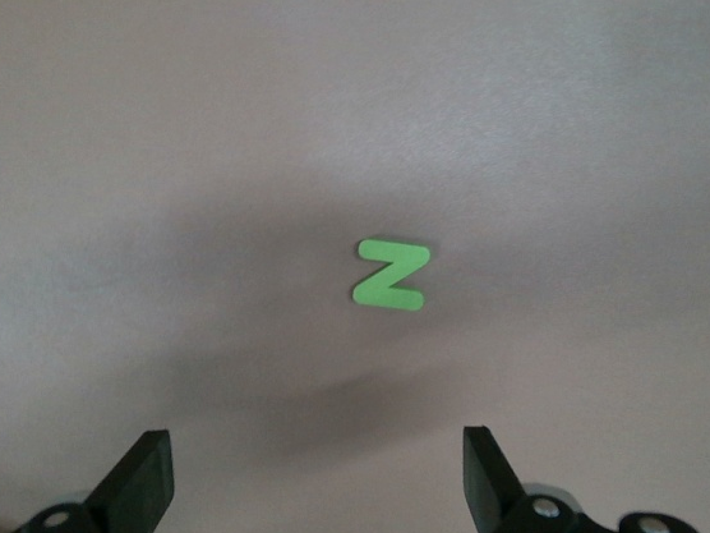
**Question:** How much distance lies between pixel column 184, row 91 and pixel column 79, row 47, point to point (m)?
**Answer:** 0.051 m.

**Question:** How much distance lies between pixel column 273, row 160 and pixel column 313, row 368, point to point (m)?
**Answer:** 0.099 m.

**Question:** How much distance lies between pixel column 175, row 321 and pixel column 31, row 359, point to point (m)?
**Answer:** 0.077 m.

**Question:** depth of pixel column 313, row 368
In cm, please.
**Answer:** 23.7 cm.

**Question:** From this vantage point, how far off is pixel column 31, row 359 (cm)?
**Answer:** 24.2 cm.

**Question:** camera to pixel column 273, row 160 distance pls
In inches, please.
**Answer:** 8.7 in.

